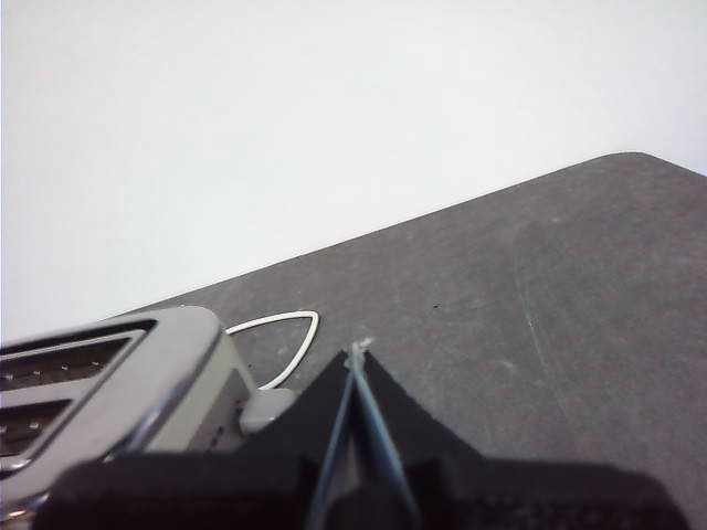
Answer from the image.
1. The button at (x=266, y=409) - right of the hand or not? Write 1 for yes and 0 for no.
0
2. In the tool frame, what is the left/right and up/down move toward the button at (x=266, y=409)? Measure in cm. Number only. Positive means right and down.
-5.3, 10.3
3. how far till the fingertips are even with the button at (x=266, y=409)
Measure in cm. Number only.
11.4
